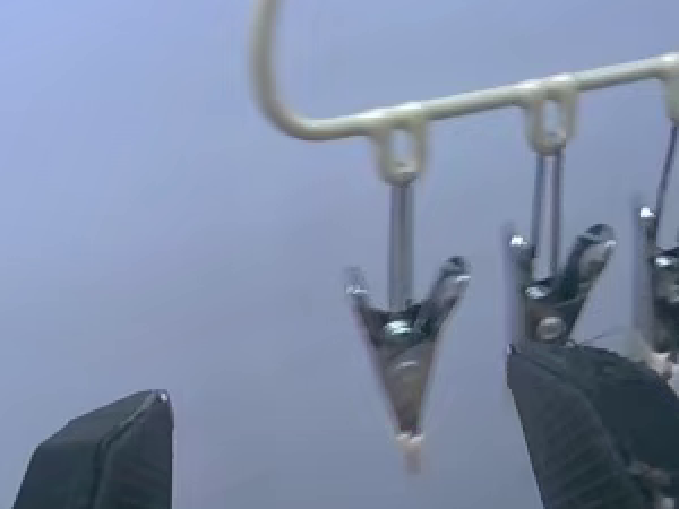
Q1. What is the depth value of the spot at (415, 426)? No need to be exact.
A1. About 10 inches.

Q2. What is the depth value of the spot at (385, 358)? No need to be exact.
A2. About 10 inches.

Q3. What is the depth value of the spot at (26, 492)? No need to be exact.
A3. About 3 inches.

Q4. What is the depth value of the spot at (114, 449)? No need to be exact.
A4. About 3 inches.

Q5. What is the depth value of the spot at (57, 487)? No need to be exact.
A5. About 3 inches.

Q6. Report the point-to-point distance between the spot at (415, 426) and the spot at (114, 449). No need to be exact.
A6. About 7 inches.

